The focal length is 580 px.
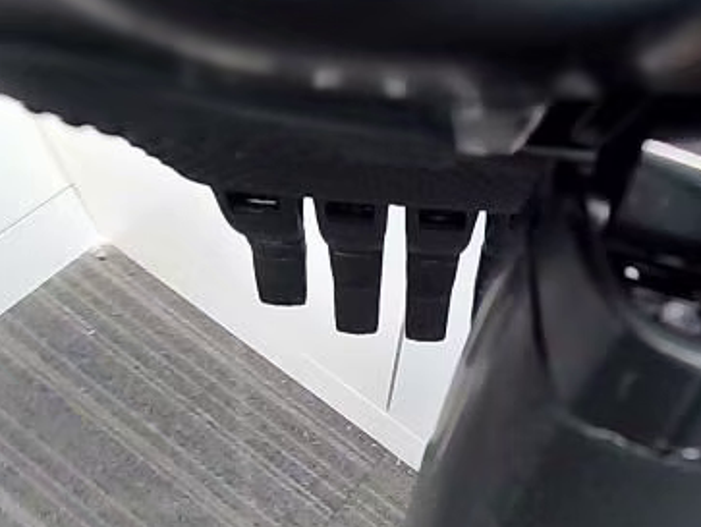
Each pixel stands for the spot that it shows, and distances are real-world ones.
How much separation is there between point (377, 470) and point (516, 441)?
0.664m

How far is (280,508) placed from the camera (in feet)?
2.134

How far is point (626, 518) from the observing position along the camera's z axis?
5.7cm

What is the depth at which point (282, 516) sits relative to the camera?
0.645m

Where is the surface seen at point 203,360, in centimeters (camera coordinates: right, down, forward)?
(-17.9, 12.2, 76.0)

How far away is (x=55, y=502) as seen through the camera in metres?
0.649

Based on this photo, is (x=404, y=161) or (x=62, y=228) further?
(x=62, y=228)

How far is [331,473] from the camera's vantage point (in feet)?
2.222

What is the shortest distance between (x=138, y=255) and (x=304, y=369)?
0.924ft

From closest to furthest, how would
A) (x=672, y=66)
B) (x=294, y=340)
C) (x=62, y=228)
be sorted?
(x=672, y=66)
(x=294, y=340)
(x=62, y=228)

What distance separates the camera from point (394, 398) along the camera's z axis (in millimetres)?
578

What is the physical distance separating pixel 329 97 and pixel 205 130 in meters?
0.018

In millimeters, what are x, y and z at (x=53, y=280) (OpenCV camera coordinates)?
(-370, 28, 823)

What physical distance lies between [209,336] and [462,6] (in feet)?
2.504

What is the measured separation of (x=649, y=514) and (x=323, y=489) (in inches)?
25.81

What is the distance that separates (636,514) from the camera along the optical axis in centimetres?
5.7

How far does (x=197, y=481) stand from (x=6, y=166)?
396 mm

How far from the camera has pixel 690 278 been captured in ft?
0.183

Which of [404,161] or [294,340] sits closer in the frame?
[404,161]

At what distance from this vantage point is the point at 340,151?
0.236ft

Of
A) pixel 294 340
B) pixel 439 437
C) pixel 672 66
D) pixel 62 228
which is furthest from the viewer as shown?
pixel 62 228

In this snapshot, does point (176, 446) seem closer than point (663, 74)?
No

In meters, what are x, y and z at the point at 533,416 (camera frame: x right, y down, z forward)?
(0.019, 0.015, 0.057)
